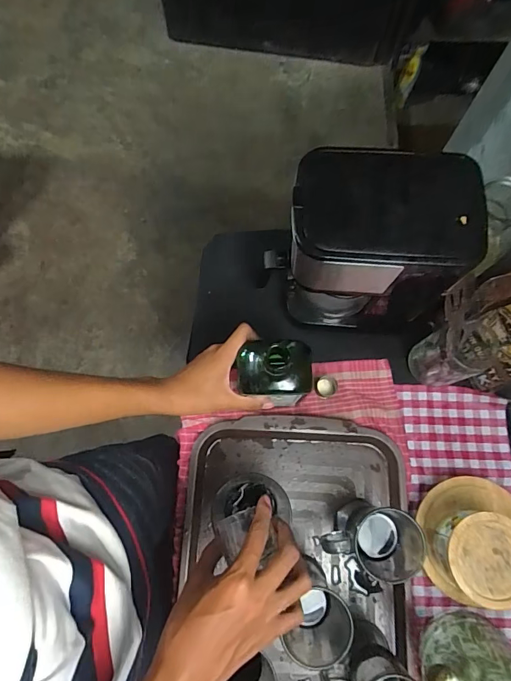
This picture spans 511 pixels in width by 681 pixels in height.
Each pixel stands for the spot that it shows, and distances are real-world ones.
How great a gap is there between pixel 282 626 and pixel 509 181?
0.549 meters

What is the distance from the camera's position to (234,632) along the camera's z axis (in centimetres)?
32.8

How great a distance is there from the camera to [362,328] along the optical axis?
64.9cm

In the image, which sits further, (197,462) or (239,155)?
(239,155)

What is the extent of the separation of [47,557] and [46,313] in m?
1.235

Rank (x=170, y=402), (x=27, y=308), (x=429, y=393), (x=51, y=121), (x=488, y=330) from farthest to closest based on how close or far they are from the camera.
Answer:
(x=51, y=121)
(x=27, y=308)
(x=429, y=393)
(x=488, y=330)
(x=170, y=402)

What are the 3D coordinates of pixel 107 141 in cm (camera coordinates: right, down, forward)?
(-58.5, -78.5, 164.4)

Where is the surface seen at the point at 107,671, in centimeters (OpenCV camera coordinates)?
(-12.9, 28.8, 36.2)

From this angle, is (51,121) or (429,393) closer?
(429,393)

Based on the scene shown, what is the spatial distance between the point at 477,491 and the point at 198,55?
2.013m

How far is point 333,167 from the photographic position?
0.454 m

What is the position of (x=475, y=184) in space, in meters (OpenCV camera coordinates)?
(0.229, -0.163, 0.433)

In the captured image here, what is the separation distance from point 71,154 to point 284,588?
5.706 feet

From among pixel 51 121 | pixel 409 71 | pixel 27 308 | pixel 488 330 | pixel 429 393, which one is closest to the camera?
pixel 488 330

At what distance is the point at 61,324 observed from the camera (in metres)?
1.408

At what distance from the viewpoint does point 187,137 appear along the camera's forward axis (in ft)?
5.530

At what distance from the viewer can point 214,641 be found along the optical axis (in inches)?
12.76

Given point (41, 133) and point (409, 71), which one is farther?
point (409, 71)

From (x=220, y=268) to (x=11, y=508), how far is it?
485 mm

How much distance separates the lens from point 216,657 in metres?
0.326

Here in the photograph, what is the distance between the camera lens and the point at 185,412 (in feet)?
1.540

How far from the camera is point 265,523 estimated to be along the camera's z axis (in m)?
0.379

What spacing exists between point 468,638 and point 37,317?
1424 millimetres
